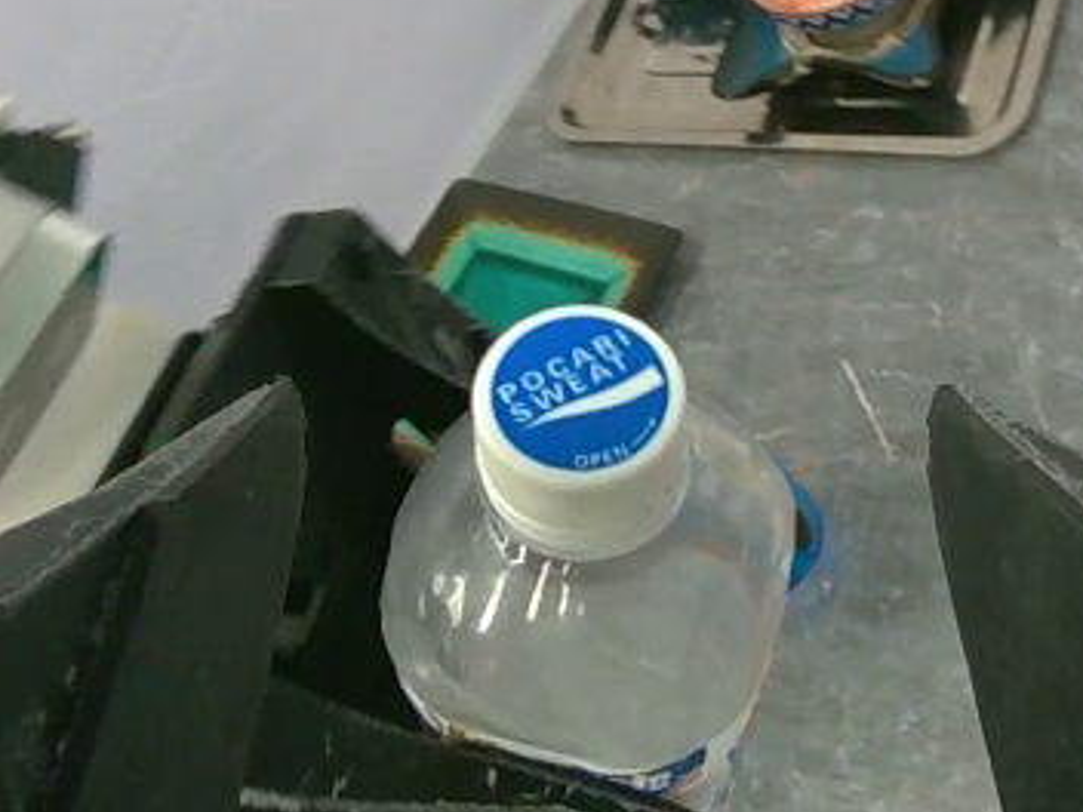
To reach the blue-white label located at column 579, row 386, which vertical direction in the picture must the metal tray located at column 641, row 84 travel?
Answer:
down
If the robot picked up the metal tray located at column 641, row 84 and carried it to the blue-white label, would that object end up farther from the camera or closer to it than where it started?
Answer:
closer
Do you think the blue-white label is narrow enough for the gripper fingers if they open to 50 mm?
Answer:
Yes
